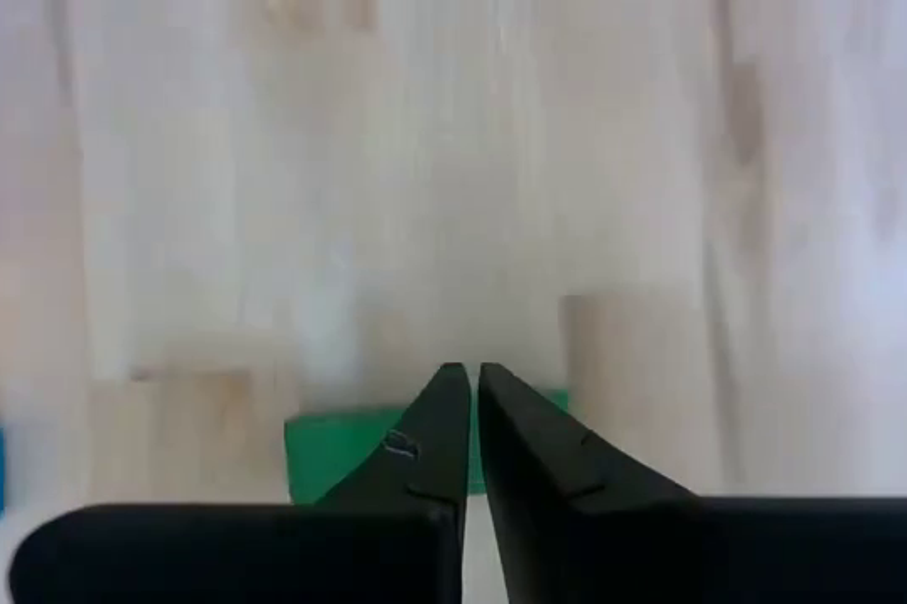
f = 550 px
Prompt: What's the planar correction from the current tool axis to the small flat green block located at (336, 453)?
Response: 1.4 in left / 1.3 in down.

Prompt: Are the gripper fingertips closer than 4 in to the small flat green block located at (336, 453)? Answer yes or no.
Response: Yes.

